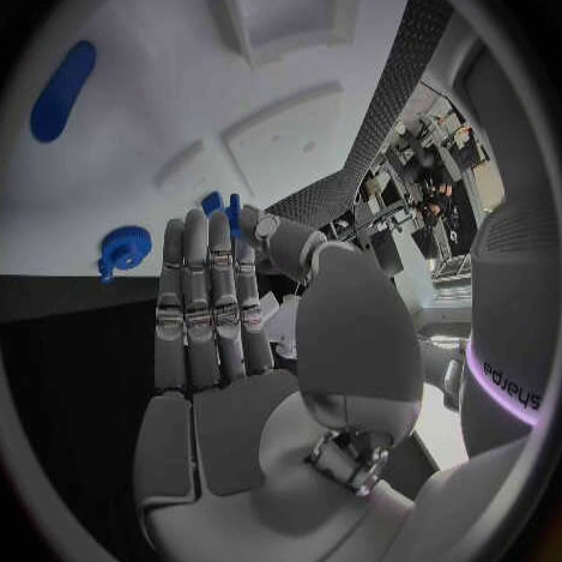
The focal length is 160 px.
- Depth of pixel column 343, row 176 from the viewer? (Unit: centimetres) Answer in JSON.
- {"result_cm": 29.0}
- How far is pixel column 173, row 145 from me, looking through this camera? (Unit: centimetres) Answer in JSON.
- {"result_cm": 8.6}
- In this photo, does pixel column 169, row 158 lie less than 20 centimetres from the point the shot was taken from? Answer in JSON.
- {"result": true}
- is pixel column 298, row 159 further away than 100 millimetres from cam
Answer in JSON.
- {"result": true}
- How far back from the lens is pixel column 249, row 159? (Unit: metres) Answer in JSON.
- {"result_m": 0.140}
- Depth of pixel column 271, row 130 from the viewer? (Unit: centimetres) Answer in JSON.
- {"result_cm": 11.7}
